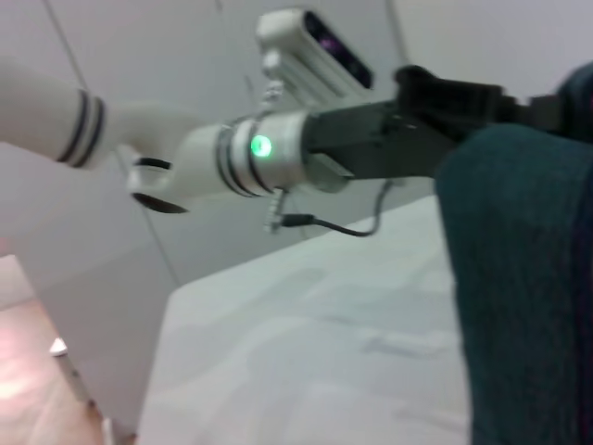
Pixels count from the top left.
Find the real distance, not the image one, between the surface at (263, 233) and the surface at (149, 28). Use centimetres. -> 60.2 centimetres
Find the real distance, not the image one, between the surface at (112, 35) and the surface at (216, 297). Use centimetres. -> 97.7 centimetres
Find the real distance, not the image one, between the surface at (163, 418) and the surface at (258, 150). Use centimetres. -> 24.3 centimetres
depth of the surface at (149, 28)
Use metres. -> 1.390 metres
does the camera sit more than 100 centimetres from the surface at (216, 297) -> No
